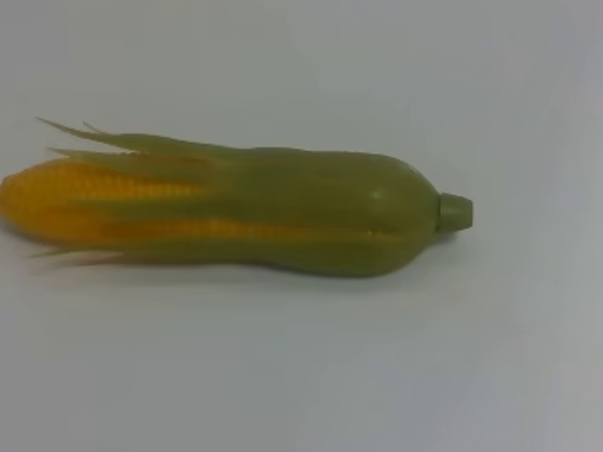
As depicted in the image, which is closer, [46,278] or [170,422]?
[170,422]

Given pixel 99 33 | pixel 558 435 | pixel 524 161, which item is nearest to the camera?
pixel 558 435

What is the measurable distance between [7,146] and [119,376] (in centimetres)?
13.8

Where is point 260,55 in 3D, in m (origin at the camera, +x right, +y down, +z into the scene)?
(-0.021, -0.086, 0.523)

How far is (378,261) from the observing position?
428 mm

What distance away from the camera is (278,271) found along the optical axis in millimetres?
446

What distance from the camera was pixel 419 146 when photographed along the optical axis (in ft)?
1.583

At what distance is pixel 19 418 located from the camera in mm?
413

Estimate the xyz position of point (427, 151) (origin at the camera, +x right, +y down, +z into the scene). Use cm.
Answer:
(5.9, -3.5, 48.0)

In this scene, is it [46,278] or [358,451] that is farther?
[46,278]

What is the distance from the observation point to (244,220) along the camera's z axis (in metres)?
0.427

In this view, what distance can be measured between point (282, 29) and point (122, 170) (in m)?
0.139

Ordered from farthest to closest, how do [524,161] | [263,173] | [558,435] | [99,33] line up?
[99,33], [524,161], [263,173], [558,435]

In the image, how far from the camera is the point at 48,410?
414mm

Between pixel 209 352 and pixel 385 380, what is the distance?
0.239ft

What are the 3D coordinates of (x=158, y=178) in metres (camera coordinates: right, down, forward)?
(-0.058, -0.019, 0.432)

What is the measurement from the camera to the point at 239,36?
532 mm

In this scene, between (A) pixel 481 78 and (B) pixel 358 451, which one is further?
(A) pixel 481 78

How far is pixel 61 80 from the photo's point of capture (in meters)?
0.520

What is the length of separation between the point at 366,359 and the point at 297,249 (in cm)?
5.4

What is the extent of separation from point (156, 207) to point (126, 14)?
0.516 feet

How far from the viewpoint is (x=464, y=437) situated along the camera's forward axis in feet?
1.294

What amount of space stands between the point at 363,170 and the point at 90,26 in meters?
0.193
